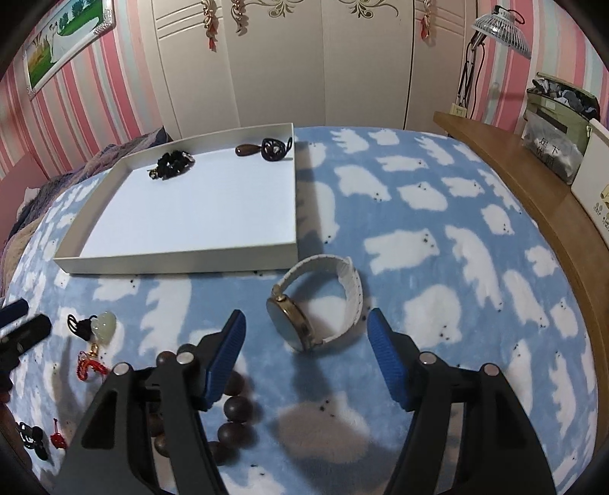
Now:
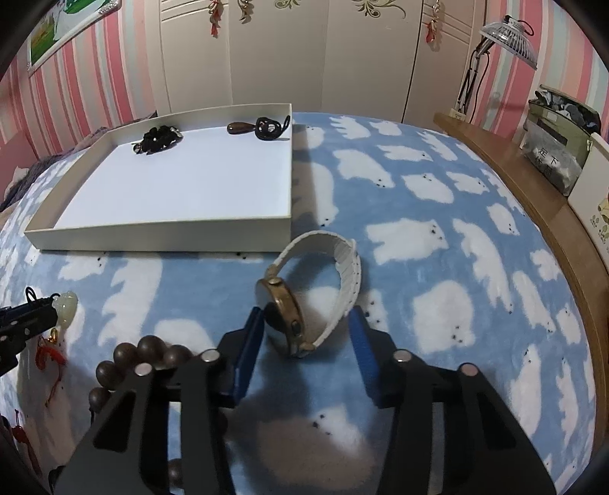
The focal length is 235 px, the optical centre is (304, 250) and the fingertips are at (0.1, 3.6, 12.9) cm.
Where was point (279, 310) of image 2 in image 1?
[289, 318]
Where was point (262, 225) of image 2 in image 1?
[272, 250]
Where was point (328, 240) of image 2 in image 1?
[329, 261]
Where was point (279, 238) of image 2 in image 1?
[288, 258]
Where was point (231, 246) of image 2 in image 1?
[249, 266]
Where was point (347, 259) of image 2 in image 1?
[347, 274]
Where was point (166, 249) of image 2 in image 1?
[193, 270]
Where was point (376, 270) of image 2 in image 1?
[372, 279]
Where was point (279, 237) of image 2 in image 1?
[288, 257]
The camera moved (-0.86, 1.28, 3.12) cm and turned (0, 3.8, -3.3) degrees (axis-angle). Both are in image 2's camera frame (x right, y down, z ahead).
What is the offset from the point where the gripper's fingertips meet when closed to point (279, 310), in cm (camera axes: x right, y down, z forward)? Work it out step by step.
In image 1: (289, 318)
Lens distortion: small
Corrected for the turn = (289, 318) rotated by (0, -3.8, 3.3) degrees = (269, 317)
Parallax in x = 269 − 279 = -10 px
Pixels from centre = 269 − 304 = -35 px
Depth = (focal length × move right − pixels from centre × move ahead) / parallax = (235 × (-0.86) − (-35) × 3.12) / (-10) = (-202.1 − (-109.2)) / (-10) = -92.9 / (-10) = 9.3 cm
Right of the camera = (x − centre x) × depth / focal length = (279 − 304) × 9.3 / 235 = -1.0 cm
Down from the camera = (y − centre y) × depth / focal length = (310 − 250) × 9.3 / 235 = 2.4 cm
Offset = (right, down, depth) − fingertips = (-1.0, 2.4, 9.3) − (0.1, 3.6, 12.9) = (-1.1, -1.2, -3.6) cm
Would the fingertips close on that exact spot? no
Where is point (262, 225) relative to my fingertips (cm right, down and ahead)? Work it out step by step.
In image 1: (272, 250)
Lens distortion: small
Corrected for the turn = (272, 250) rotated by (0, -3.8, 3.3) degrees = (256, 248)
Parallax in y = 248 − 225 = 23 px
Pixels from centre = 248 − 250 = -2 px
Depth = (focal length × move down − pixels from centre × move ahead) / parallax = (235 × 1.28 − (-2) × 3.12) / 23 = (300.8 − (-6.24)) / 23 = 307.04 / 23 = 13.3 cm
Right of the camera = (x − centre x) × depth / focal length = (262 − 304) × 13.3 / 235 = -2.4 cm
Down from the camera = (y − centre y) × depth / focal length = (225 − 250) × 13.3 / 235 = -1.4 cm
Offset = (right, down, depth) − fingertips = (-2.4, -1.4, 13.3) − (0.1, 3.6, 12.9) = (-2.5, -5.0, 0.4) cm
Would the fingertips close on that exact spot? no
